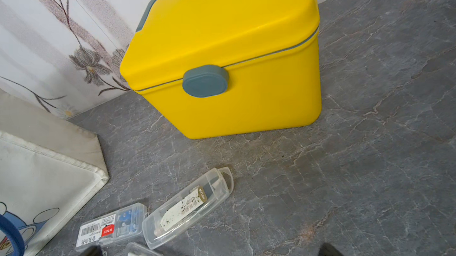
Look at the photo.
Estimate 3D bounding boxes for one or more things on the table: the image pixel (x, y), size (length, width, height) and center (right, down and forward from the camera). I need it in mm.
- clear plastic tray: [185, 209]; [141, 44, 19]; [-54, 101, 276] mm

